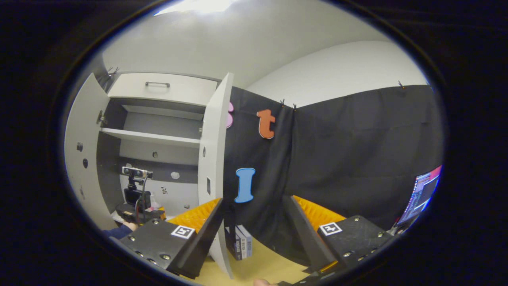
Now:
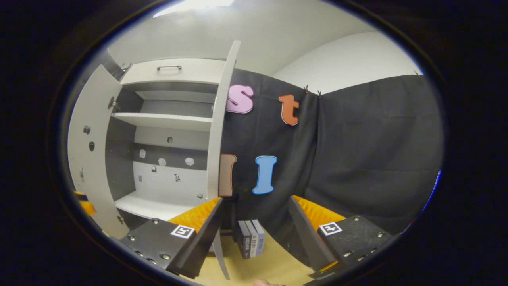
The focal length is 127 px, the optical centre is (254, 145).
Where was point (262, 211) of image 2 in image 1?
[245, 217]
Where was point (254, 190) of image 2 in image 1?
[236, 199]
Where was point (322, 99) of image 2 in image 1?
[297, 112]
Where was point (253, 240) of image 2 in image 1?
[242, 243]
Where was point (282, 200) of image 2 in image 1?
[262, 207]
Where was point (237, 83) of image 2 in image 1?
hidden
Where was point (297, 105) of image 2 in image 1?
[273, 120]
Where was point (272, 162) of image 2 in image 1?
[251, 173]
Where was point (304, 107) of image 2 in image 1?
[280, 121]
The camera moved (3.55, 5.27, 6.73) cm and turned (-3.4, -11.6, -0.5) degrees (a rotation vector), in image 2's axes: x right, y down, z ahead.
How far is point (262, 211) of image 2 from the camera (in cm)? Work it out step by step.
Match in image 1: (245, 217)
Lens distortion: too large to triangulate
Estimated depth ≈ 86.7 cm
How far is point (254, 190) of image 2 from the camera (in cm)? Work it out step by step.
Match in image 1: (236, 199)
Lens distortion: too large to triangulate
Estimated depth ≈ 83.3 cm
